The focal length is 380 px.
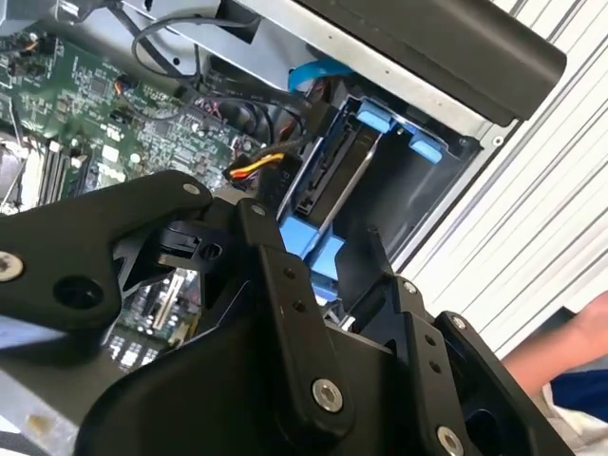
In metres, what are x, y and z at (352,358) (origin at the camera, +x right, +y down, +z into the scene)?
(0.012, 0.030, 0.087)

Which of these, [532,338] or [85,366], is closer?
[85,366]

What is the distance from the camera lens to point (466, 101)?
0.163 meters

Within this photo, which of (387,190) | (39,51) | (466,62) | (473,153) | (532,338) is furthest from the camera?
(532,338)

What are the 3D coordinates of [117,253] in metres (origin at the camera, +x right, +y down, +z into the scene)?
(-0.041, 0.006, 0.084)

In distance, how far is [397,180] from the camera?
26.0 centimetres

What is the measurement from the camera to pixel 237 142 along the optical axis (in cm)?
33.2

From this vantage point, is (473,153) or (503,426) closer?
(503,426)

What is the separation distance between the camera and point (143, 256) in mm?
99

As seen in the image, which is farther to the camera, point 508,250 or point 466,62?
point 508,250

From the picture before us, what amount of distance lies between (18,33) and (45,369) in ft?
1.145

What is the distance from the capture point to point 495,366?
10.2 cm

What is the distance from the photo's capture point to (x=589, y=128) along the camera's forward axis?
325mm

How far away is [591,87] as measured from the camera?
0.308m

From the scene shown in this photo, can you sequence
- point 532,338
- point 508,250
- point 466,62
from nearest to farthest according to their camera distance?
point 466,62
point 508,250
point 532,338

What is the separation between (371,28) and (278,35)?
8.5 cm

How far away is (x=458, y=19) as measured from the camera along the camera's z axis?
5.92 inches

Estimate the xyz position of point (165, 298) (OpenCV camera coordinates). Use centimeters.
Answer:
(-15.0, 7.9, 41.0)

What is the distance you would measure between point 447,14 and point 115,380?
167 mm

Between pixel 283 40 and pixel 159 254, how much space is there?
0.169 metres

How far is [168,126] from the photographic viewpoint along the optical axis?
0.329 m

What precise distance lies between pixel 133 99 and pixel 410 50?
0.830ft
